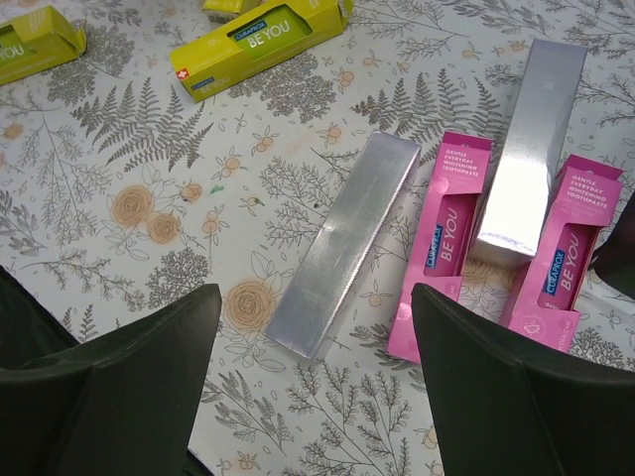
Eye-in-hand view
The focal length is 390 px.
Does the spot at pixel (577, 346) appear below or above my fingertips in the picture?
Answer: below
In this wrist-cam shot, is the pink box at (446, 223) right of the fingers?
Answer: yep
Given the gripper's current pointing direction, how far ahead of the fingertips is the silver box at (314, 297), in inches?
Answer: 2.2 in
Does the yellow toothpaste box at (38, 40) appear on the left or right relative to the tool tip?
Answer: left
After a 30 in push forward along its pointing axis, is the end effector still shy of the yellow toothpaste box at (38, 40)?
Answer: nope
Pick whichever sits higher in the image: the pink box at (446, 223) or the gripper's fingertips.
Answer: the pink box at (446, 223)
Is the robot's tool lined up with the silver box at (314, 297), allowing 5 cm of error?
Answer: nope
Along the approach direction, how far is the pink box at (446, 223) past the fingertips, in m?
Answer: 0.106 m
